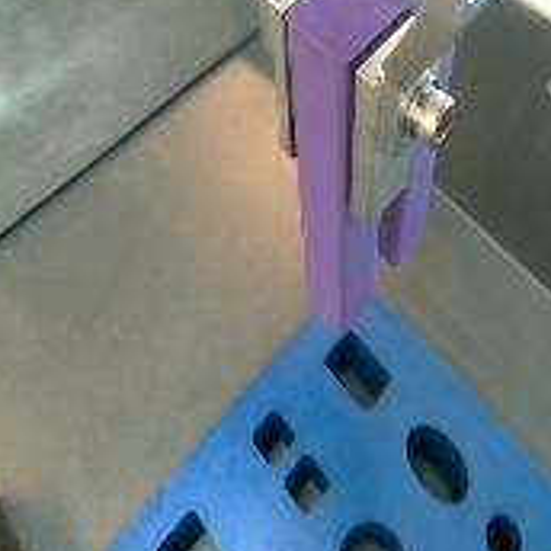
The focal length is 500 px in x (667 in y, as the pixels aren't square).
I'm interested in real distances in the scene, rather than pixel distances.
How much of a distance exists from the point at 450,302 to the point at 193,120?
0.991ft

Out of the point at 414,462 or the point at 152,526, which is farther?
the point at 414,462

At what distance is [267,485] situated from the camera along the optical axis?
32.9 centimetres

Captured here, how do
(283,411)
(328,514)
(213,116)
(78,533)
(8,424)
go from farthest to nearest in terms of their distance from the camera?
(213,116), (8,424), (78,533), (283,411), (328,514)

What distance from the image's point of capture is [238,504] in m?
0.33

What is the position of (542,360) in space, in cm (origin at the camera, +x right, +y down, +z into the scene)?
(22.0, 5.3, 39.5)

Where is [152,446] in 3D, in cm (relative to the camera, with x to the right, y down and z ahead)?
(-9.5, 10.0, 40.0)

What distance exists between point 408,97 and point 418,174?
7.6cm

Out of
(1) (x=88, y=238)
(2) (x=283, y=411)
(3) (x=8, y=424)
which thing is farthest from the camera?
(1) (x=88, y=238)

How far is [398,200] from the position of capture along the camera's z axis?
184 millimetres

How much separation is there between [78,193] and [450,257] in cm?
36.5

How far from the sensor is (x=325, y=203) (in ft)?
0.50

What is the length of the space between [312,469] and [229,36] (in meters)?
0.40

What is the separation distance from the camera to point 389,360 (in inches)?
13.97

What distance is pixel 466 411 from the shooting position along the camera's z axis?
33.4 cm

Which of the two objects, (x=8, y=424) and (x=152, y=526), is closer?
(x=152, y=526)

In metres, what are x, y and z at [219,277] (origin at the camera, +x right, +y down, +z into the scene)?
(-0.050, 0.001, 0.457)

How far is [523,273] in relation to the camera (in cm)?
42.9

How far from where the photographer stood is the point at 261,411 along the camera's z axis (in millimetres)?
350

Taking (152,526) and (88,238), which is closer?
(152,526)

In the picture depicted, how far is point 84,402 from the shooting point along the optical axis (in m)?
0.42

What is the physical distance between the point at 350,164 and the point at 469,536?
24.1 centimetres

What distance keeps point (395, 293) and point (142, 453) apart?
23.0cm
